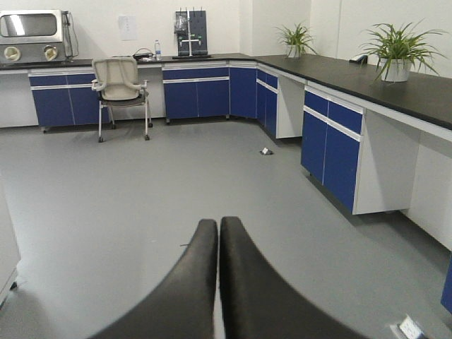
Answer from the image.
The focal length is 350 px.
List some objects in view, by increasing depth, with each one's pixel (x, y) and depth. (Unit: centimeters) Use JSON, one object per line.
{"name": "blue and white cabinet", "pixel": [446, 297], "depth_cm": 127.1}
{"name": "blue and white cabinet", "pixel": [366, 158], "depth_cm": 181.6}
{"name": "potted green plant", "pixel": [397, 51], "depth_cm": 191.3}
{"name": "black telephone", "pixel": [362, 58], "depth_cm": 291.0}
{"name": "blue and white cabinet", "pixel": [268, 92], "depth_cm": 343.7}
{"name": "beige mesh office chair", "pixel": [116, 84], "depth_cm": 346.7}
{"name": "potted green plant", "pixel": [298, 40], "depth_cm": 362.1}
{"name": "silver oven", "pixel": [27, 36], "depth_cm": 384.4}
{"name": "blue and white cabinet", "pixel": [61, 97], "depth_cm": 388.8}
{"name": "blue and white cabinet", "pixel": [242, 74], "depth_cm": 394.2}
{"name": "plastic water bottle", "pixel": [157, 49], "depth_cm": 401.5}
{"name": "blue and white cabinet", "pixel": [191, 90], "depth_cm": 407.3}
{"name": "white paper sheet", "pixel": [127, 24], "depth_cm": 435.5}

